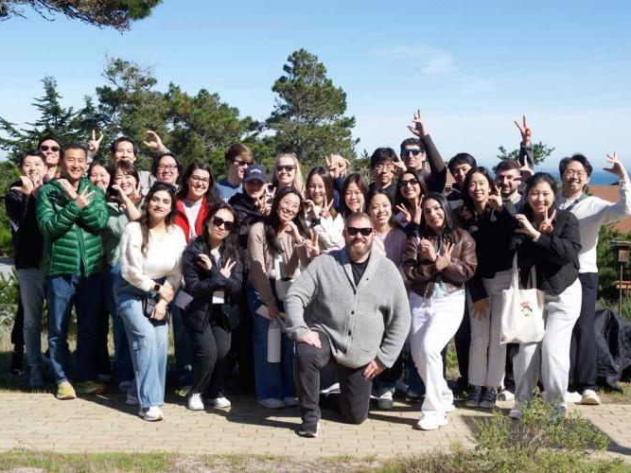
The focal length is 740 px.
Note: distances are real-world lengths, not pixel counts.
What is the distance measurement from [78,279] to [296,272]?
1.96 m

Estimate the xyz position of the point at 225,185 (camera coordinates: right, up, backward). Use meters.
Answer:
(-0.89, 0.50, -7.30)

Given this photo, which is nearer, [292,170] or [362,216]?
[362,216]

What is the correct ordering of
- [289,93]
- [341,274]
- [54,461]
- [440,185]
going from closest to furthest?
[54,461]
[341,274]
[440,185]
[289,93]

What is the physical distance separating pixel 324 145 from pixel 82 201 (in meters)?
32.1

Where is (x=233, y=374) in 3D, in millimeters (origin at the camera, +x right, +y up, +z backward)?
(-828, -1385, -7436)

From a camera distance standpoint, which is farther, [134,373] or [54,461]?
[134,373]

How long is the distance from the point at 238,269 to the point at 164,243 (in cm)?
66

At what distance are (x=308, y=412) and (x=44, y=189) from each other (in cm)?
301

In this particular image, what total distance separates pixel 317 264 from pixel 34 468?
250 centimetres

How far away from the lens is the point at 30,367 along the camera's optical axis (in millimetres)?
7139

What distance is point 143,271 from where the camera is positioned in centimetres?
607

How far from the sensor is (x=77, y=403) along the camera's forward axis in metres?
6.42

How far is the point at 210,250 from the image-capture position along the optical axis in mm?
6244

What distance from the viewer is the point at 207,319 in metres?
6.27

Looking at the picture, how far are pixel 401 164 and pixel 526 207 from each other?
4.56 feet

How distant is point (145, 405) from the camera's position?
603 cm

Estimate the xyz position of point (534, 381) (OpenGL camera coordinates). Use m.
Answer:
(1.81, -1.20, -6.16)

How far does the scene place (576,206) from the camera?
21.3ft

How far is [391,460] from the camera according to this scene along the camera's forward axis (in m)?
5.05

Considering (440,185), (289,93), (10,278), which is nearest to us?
(440,185)

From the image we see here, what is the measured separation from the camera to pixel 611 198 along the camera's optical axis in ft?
82.9

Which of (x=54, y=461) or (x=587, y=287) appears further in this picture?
(x=587, y=287)
